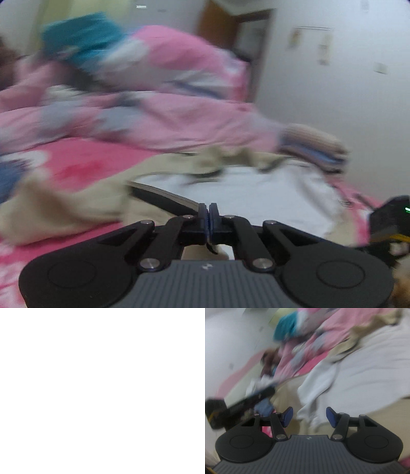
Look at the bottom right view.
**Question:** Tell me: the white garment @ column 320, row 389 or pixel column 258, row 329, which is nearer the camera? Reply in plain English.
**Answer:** Between the white garment @ column 320, row 389 and pixel column 258, row 329, the one that comes first in depth is the white garment @ column 320, row 389.

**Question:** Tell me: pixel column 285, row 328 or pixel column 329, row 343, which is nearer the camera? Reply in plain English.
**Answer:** Between pixel column 285, row 328 and pixel column 329, row 343, the one that comes first in depth is pixel column 329, row 343.

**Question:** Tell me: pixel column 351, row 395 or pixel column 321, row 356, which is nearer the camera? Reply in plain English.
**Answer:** Between pixel column 351, row 395 and pixel column 321, row 356, the one that comes first in depth is pixel column 351, row 395.

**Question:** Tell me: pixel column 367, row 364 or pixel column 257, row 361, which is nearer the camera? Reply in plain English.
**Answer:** Between pixel column 367, row 364 and pixel column 257, row 361, the one that comes first in depth is pixel column 367, row 364.

